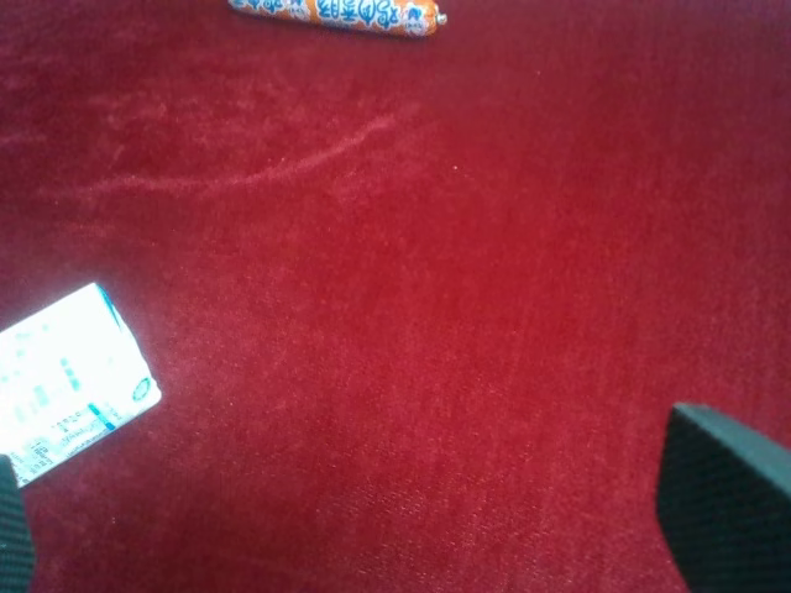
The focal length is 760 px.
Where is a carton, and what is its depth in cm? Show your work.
Location: (63, 383)
Edges: (23, 320), (95, 443)
Span in the image = sqrt((95 - 23)**2 + (443 - 320)**2) = 143 px
Physical span ~ 7.3 cm
Distance = focal length * physical span / span in the image = 760 * 7.3 / 143 = 38.8 cm
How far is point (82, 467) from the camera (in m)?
0.387
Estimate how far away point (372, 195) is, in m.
0.476
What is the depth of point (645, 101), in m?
0.511
